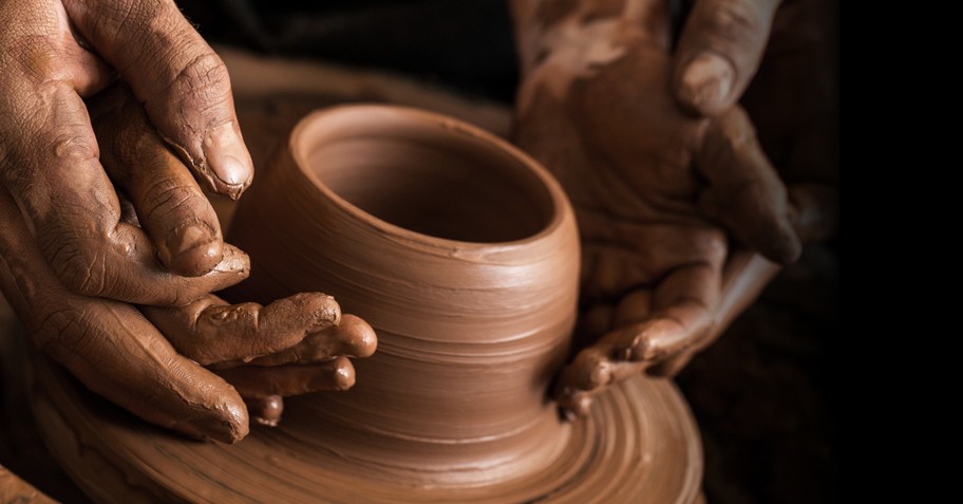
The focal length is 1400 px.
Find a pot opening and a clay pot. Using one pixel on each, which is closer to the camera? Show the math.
Pot opening: at (431, 176), depth ~ 55.9 cm
Clay pot: at (423, 286), depth ~ 46.4 cm
Depths: 46.4 < 55.9
Closer to the camera: clay pot
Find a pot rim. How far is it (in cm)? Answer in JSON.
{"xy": [444, 125], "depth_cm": 54.7}
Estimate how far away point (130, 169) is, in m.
0.426
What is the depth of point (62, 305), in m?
0.429
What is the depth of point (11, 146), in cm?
41.9
